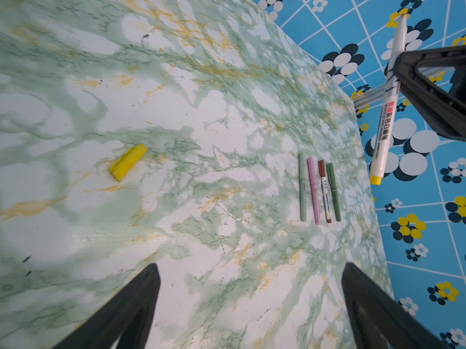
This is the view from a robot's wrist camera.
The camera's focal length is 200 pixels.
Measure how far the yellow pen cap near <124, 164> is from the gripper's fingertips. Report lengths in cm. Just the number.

16.4

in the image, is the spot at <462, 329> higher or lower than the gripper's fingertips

lower

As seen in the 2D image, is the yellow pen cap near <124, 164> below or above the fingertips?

above

